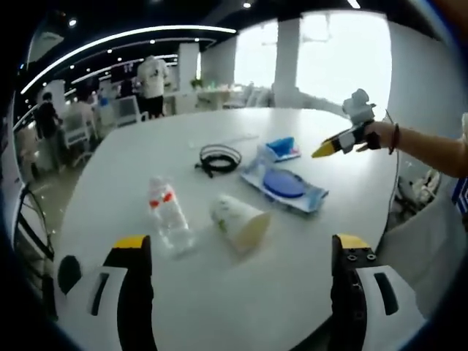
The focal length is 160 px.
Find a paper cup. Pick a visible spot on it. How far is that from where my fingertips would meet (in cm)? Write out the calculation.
Where the fingertips would meet: pixel (236, 231), depth ≈ 12.4 cm
Paper cup: pixel (243, 223), depth ≈ 19.5 cm
Forward = object depth - fingertip depth = 19.5 - 12.4 = 7.1 cm
Right of the fingertips ≈ 0.7 cm
Down from the fingertips ≈ 1.7 cm
Distance = √(forward² + right² + down²) = √(7.1² + 0.7² + 1.7²) = 7.3 cm
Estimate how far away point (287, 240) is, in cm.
23.7
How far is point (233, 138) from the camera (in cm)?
60.7
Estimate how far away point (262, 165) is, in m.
0.41
